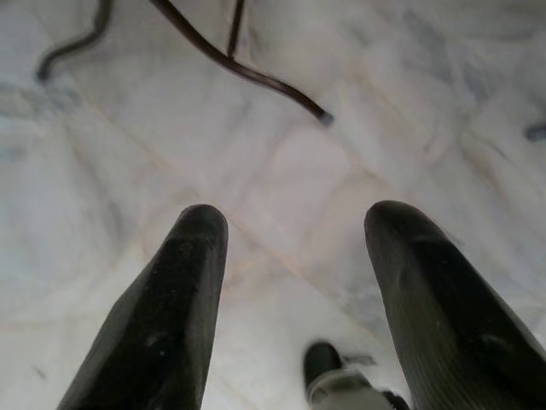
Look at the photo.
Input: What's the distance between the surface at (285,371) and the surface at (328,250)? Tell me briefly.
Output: ~22.8 cm
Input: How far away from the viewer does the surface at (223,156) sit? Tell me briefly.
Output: Close to 71.5 cm.
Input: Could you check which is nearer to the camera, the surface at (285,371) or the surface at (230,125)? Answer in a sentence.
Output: The surface at (285,371) is closer.
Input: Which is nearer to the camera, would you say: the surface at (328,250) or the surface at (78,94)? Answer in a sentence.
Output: The surface at (328,250) is closest.
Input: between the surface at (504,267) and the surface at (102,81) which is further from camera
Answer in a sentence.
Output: I think the surface at (102,81).
